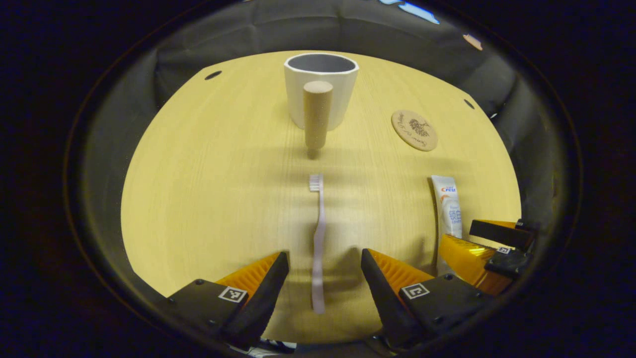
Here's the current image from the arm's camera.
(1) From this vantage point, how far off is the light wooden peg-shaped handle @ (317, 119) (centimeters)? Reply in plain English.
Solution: The distance from the camera to the light wooden peg-shaped handle @ (317, 119) is 12.3 cm.
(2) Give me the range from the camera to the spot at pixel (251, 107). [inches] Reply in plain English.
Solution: The camera is separated from the spot at pixel (251, 107) by 8.7 in.
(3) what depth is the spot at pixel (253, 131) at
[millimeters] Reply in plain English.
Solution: The depth of the spot at pixel (253, 131) is 206 mm.
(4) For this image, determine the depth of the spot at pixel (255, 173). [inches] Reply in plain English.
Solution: In this image, the depth of the spot at pixel (255, 173) is roughly 7.3 in.
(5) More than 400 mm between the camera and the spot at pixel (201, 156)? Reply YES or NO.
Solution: NO
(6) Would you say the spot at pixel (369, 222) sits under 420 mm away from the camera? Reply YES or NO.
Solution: YES
